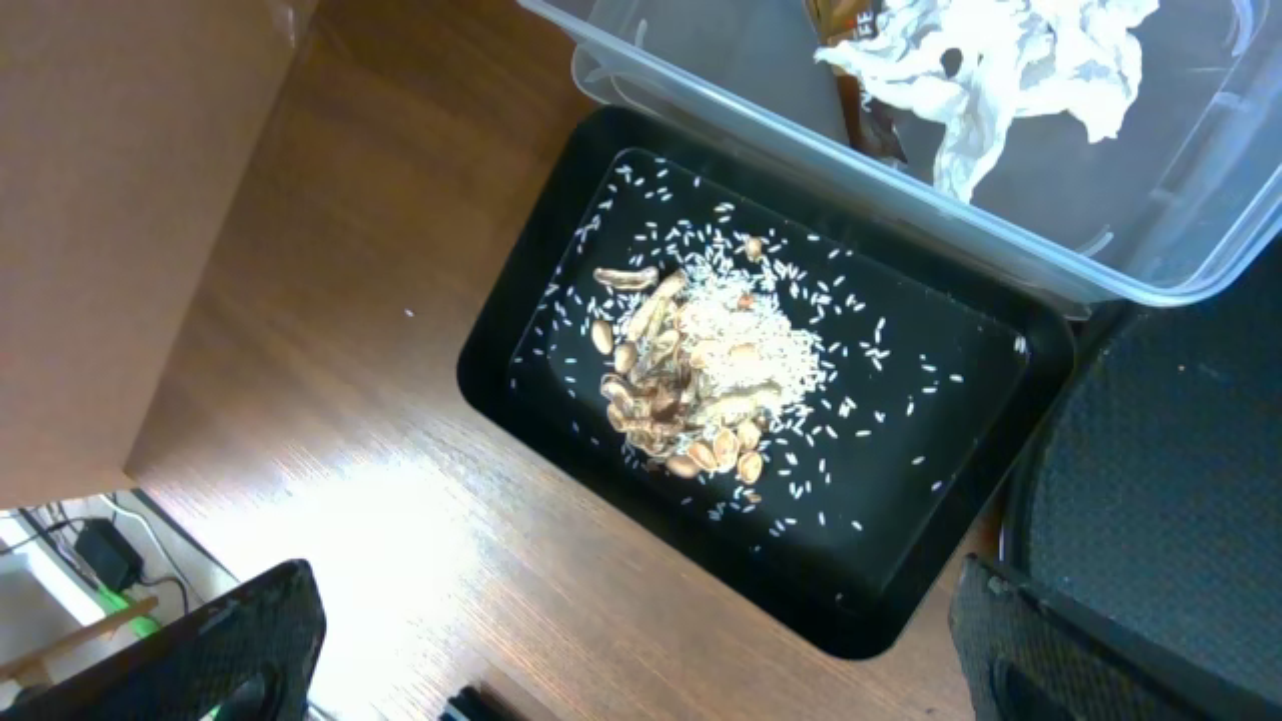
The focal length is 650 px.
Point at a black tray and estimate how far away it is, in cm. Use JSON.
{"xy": [838, 577], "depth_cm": 34.2}
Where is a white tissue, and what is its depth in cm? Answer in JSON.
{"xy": [1048, 51], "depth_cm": 28.0}
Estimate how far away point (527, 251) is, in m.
0.380
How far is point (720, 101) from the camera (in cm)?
26.5
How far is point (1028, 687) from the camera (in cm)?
8.0
